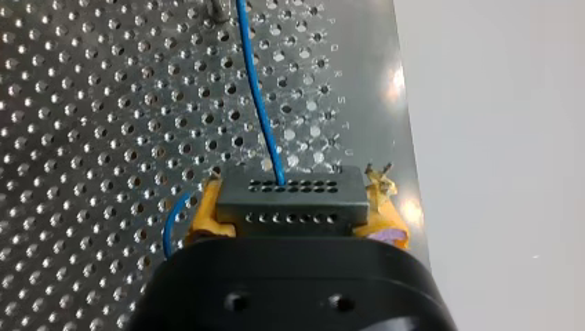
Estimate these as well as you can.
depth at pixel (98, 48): 0.31 metres
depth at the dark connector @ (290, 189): 0.12 metres
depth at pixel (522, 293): 0.32 metres
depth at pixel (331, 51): 0.32 metres
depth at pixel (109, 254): 0.31 metres
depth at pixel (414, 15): 0.32 metres
